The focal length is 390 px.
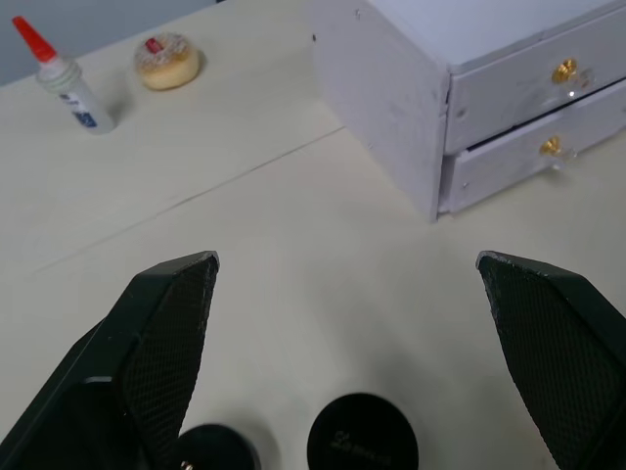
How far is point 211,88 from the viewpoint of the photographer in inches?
17.39

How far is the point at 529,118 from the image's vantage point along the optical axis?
0.781 ft

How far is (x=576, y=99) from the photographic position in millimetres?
252

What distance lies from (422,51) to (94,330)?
19.3 centimetres

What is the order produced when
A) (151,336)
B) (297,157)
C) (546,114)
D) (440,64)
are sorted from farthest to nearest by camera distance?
(297,157) → (546,114) → (440,64) → (151,336)

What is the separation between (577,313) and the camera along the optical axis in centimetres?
6.5

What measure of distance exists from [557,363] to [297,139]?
315mm

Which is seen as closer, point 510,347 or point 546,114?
point 510,347

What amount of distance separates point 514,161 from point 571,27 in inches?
3.36

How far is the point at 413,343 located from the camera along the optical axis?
0.226m

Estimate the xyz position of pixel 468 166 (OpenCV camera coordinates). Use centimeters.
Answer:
(9.9, -4.2, 24.3)

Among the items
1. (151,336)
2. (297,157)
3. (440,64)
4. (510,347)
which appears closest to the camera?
(151,336)

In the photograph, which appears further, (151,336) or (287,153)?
(287,153)

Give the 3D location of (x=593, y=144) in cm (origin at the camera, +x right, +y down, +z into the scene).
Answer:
(21.3, -6.7, 28.7)

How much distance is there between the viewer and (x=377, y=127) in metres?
0.284

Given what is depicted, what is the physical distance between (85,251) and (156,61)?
22.7cm

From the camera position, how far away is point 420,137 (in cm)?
23.3

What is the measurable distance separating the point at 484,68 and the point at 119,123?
39.2cm

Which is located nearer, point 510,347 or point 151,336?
point 151,336

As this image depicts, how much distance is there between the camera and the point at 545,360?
0.238ft

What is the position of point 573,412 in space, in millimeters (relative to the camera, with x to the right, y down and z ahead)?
(45, 31, 65)

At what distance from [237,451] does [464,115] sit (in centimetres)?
21.4

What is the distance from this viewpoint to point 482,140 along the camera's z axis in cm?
23.4
